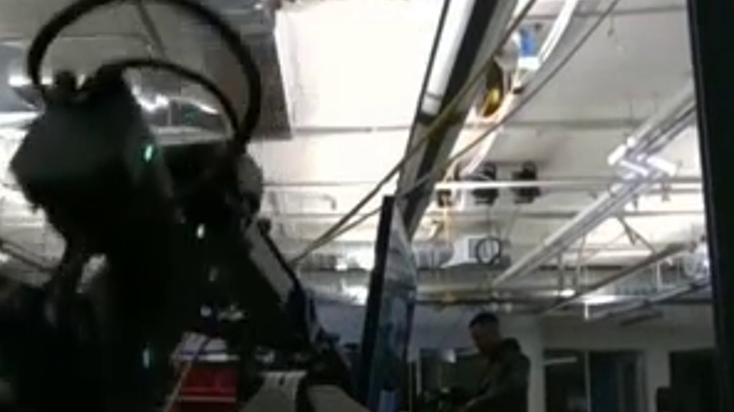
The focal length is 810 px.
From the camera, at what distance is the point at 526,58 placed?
378.1 cm

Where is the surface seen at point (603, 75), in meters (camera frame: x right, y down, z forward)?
(1.134, -0.627, 4.277)

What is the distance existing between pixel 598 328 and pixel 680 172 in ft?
3.726

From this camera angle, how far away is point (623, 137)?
196.97 inches

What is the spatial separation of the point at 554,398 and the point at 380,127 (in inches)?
86.44

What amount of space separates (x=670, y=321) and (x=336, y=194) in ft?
7.683

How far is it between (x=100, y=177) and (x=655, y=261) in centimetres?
562.7

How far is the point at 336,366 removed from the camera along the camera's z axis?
63.9 cm

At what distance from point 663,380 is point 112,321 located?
5582 millimetres

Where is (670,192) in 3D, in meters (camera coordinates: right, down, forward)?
(1.845, -0.066, 5.392)

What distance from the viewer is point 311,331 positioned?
1.980 ft

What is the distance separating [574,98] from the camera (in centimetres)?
449.8

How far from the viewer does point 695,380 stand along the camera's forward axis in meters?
5.446

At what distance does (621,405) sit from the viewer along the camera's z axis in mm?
5399

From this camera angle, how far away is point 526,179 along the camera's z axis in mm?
5348

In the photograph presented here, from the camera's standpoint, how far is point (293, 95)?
420.4cm

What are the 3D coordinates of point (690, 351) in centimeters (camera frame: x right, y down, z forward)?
(205.8, 95.5, 554.3)
